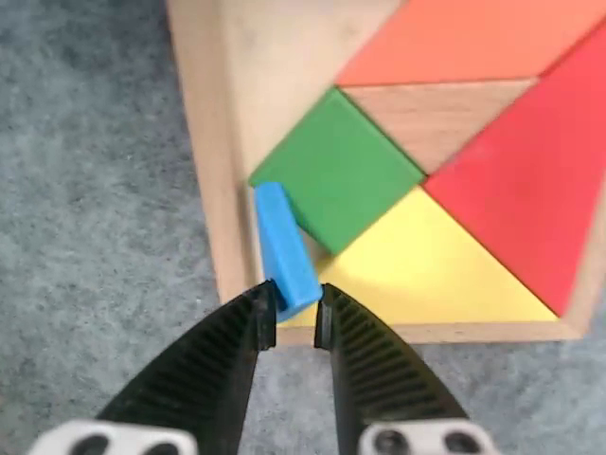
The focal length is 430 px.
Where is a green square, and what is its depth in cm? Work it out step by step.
Pixel: (342, 172)
Edge pixels: (289, 132), (378, 217)
Apparent span = sqrt((378 - 289)**2 + (217 - 132)**2) = 123 px
True span ~ 3.5 cm
Depth = focal length * true span / apparent span = 430 * 3.5 / 123 = 12.2 cm
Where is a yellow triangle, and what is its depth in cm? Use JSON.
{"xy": [415, 267], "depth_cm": 13.4}
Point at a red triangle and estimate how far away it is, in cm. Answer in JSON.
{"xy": [523, 184], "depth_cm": 12.0}
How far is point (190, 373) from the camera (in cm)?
8.9
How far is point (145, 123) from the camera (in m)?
0.123
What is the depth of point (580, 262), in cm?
13.2
